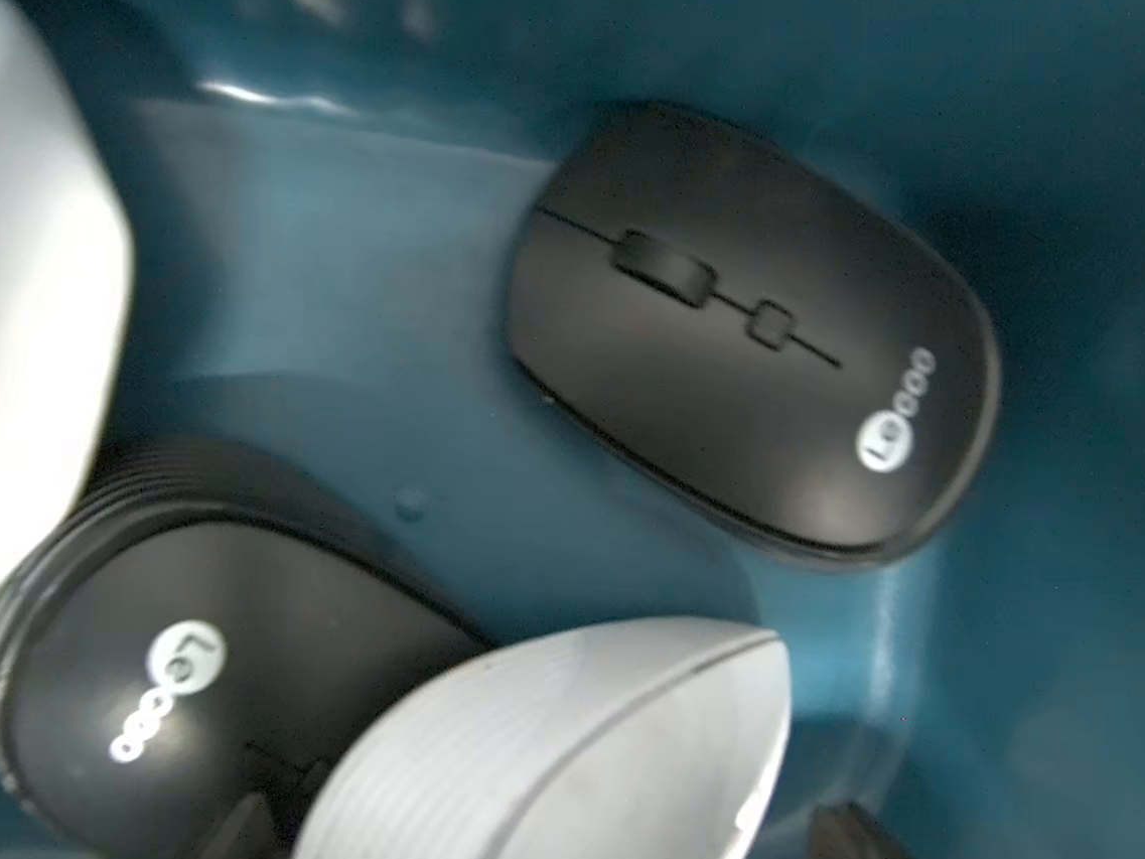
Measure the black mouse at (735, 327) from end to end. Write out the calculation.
Actual size: about 8.5 cm
Edge pixels: (536, 205), (974, 474)
Size in pixels = sqrt((974 - 536)^2 + (474 - 205)^2) = 514 px
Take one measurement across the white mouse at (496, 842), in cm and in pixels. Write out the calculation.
Actual size: about 6.4 cm
Edge pixels: (297, 842), (751, 842)
Size in pixels = 751 - 297 = 454 px
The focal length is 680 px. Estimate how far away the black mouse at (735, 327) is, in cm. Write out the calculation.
Distance from the camera = focal length * actual size / size in pixels = 680 * 8.5 / 514 = 11.2 cm
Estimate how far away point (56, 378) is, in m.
0.09
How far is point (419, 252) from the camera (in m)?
0.12
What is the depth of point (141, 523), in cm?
9.2
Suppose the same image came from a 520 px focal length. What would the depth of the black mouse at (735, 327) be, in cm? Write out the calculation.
Distance from the camera = focal length * actual size / size in pixels = 520 * 8.5 / 514 = 8.6 cm
